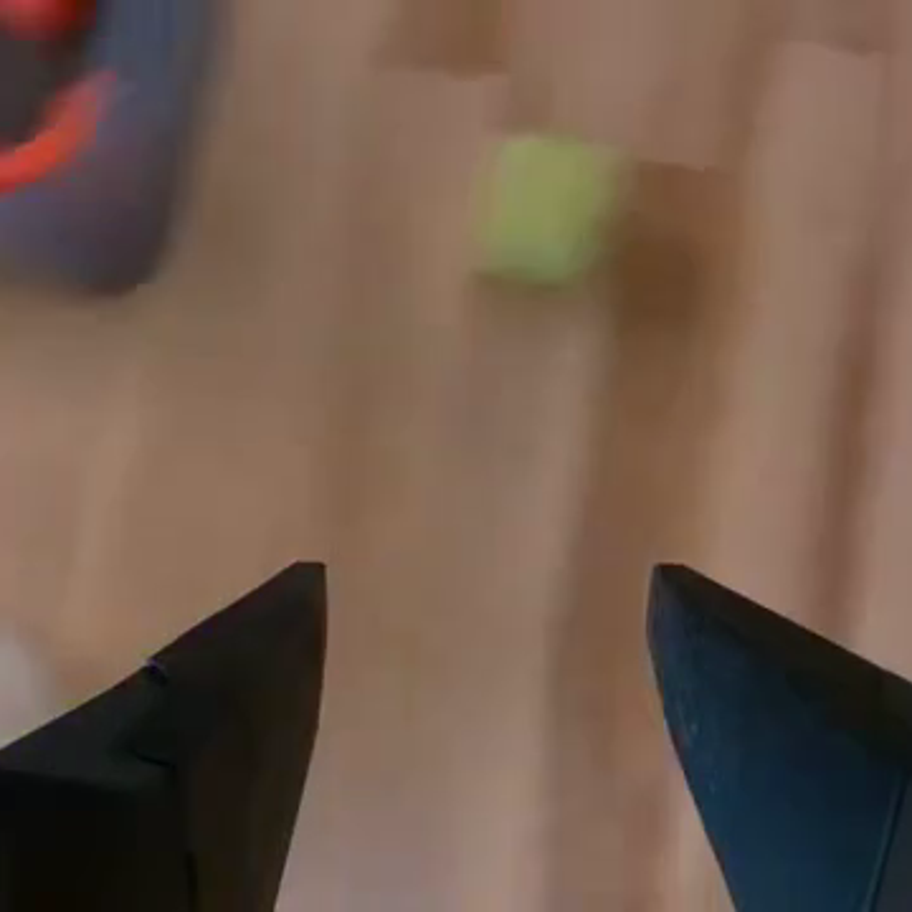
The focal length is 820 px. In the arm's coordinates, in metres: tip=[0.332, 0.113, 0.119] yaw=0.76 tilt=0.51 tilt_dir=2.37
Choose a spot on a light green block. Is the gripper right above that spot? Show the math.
Light green block: at (558, 176)
Where the gripper would land: (473, 603)
Error right in the image ≈ 0.024 m
Error up in the image ≈ 0.118 m
Image right, in the arm's axes = (cos(yaw), sin(yaw)) = (cos(0.76), sin(0.76)) = (0.725, 0.689)
Image up, in the arm's axes = (-sin(yaw), cos(yaw)) = (-0.689, 0.725)
Move = error right × image right + error up × image up = 0.024 × (0.725, 0.689) + 0.118 × (-0.689, 0.725) = (-0.064, 0.102) m
New position = tip + move = (0.332, 0.113) + (-0.064, 0.102) = (0.268, 0.215) m
Length of the move = √((-0.064)² + 0.102²) = 0.120 m
Lined up (within 0.02 m)? 0.120 ≥ 0.02, so no
